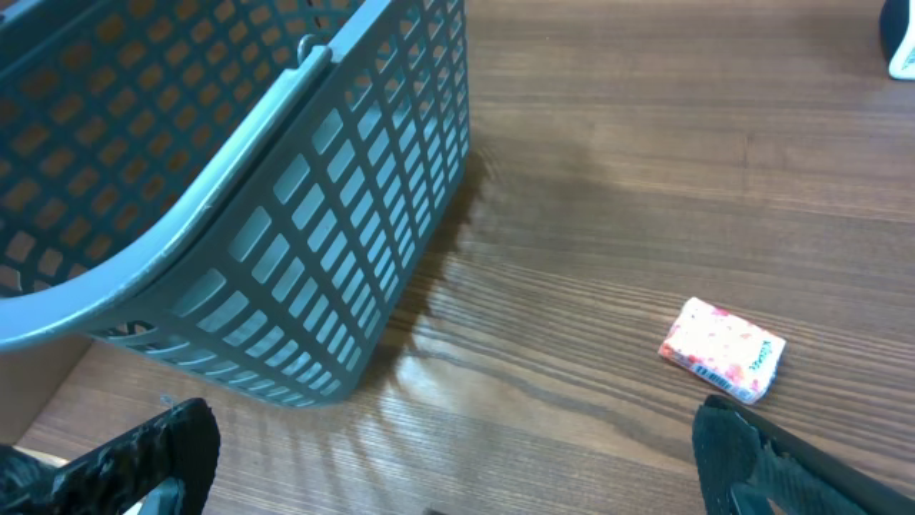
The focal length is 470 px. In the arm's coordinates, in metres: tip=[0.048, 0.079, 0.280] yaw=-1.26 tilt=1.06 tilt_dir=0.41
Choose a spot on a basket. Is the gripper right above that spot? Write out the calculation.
Basket: pixel (233, 152)
Where the gripper would land: below the image
Error right in the image ≈ -0.093 m
Error up in the image ≈ 0.111 m
Image right, in the arm's axes = (cos(yaw), sin(yaw)) = (cos(-1.26), sin(-1.26)) = (0.306, -0.952)
Image up, in the arm's axes = (-sin(yaw), cos(yaw)) = (0.952, 0.306)
Move = error right × image right + error up × image up = -0.093 × (0.306, -0.952) + 0.111 × (0.952, 0.306) = (0.077, 0.123) m
New position = tip + move = (0.048, 0.079) + (0.077, 0.123) = (0.125, 0.202) m
Distance to move = √(0.077² + 0.123²) = 0.145 m
Lined up (within 0.02 m)? 0.145 ≥ 0.02, so no
